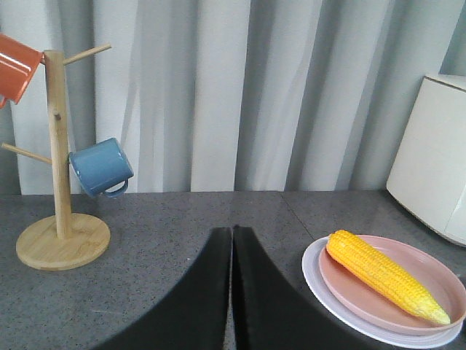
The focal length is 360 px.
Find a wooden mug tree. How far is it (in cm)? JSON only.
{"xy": [63, 240], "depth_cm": 54.7}
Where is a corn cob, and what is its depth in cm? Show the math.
Position in the image: (365, 262)
Edges: (380, 292), (399, 266)
Size in pixels = sqrt((399 - 380)^2 + (292 - 266)^2) = 32 px
Real size ≈ 4.6 cm
Depth = focal length * real size / size in pixels = 360 * 4.6 / 32 = 51.7 cm
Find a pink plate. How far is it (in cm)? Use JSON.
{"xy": [352, 292], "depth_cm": 51.2}
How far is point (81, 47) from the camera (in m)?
0.60
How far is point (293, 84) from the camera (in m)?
0.69
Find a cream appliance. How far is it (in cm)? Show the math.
Position in the image: (426, 180)
Edges: (426, 76), (426, 224)
Size in pixels = 224 - 76 = 148 px
Real size ≈ 31.0 cm
Depth = focal length * real size / size in pixels = 360 * 31.0 / 148 = 75.4 cm
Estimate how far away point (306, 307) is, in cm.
7.1
